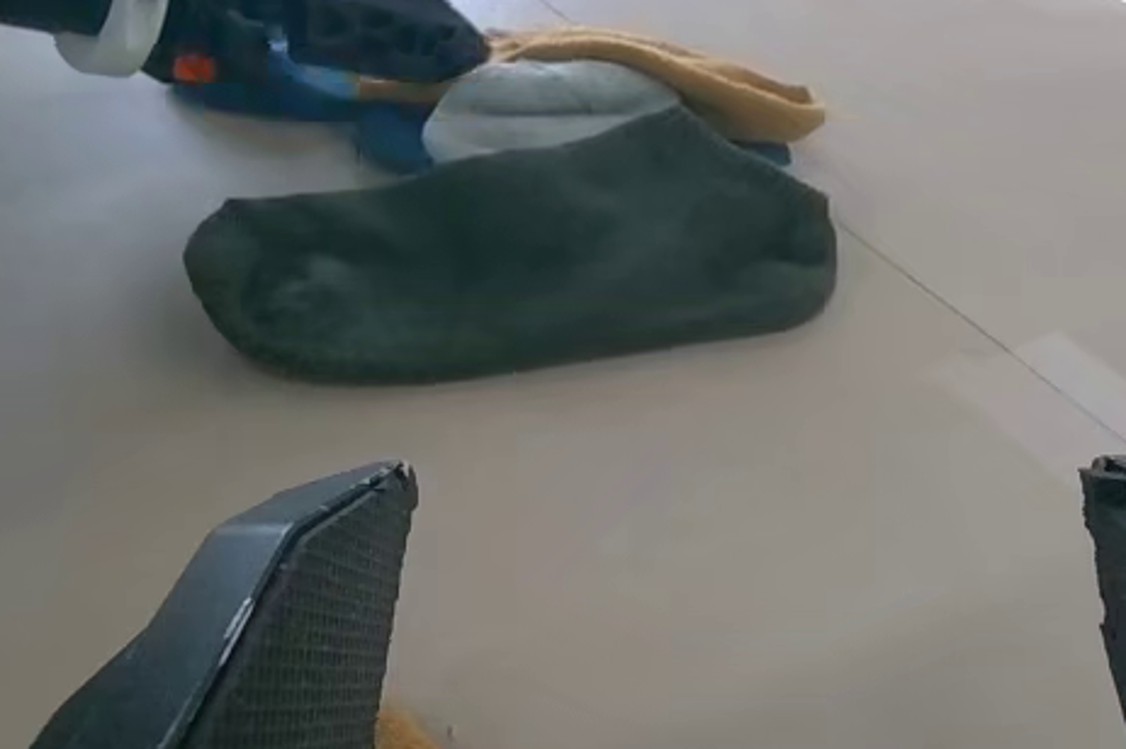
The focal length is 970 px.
range to the dark green sock located at x=648, y=234 (mm) ... 275
the dark green sock located at x=648, y=234 end-to-end length (mm) ... 182
